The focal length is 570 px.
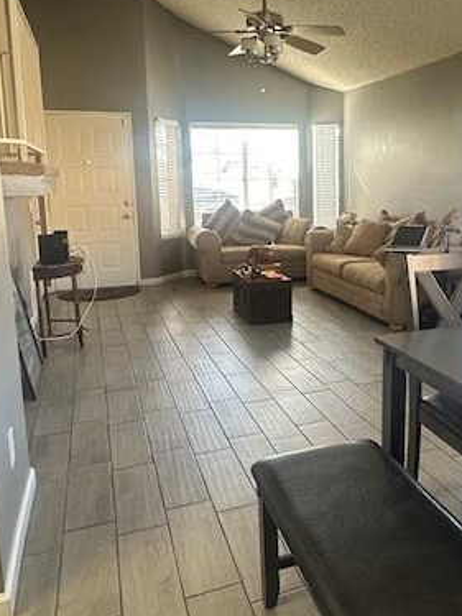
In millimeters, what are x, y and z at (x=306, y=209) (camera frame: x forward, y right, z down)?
(8560, 1221, -1545)

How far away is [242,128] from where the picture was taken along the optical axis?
7.99 meters

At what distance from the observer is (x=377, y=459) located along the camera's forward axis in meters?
1.65

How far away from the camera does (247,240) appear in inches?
291

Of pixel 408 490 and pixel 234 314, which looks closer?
pixel 408 490

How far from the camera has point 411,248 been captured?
525 cm

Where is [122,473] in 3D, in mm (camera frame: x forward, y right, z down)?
(2753, -460, 741)

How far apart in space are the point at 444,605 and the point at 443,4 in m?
4.81

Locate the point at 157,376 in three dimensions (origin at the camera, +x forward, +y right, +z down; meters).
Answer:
(3.95, -0.45, 0.44)

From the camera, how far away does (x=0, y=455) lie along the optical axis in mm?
2078

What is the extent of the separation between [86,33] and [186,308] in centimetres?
340

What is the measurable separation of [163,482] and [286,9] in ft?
15.8

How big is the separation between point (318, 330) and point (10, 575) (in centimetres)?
329

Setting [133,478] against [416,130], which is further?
[416,130]

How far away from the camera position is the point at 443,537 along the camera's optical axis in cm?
129

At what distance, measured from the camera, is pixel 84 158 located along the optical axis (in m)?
6.79

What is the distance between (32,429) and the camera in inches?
130

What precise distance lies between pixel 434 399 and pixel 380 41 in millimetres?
4765

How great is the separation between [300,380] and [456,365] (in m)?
2.19

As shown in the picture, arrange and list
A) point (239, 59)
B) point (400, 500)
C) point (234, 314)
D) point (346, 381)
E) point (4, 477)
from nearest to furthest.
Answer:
point (400, 500)
point (4, 477)
point (346, 381)
point (234, 314)
point (239, 59)

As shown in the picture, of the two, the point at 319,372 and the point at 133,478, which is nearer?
the point at 133,478

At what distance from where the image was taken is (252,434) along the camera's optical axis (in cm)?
300

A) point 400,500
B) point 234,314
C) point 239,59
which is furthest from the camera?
point 239,59
